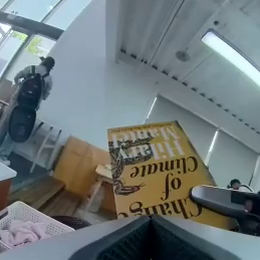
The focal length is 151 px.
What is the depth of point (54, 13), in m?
2.92
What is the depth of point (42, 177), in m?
2.13
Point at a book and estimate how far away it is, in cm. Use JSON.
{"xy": [153, 181], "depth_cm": 23.9}
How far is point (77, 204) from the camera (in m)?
2.20
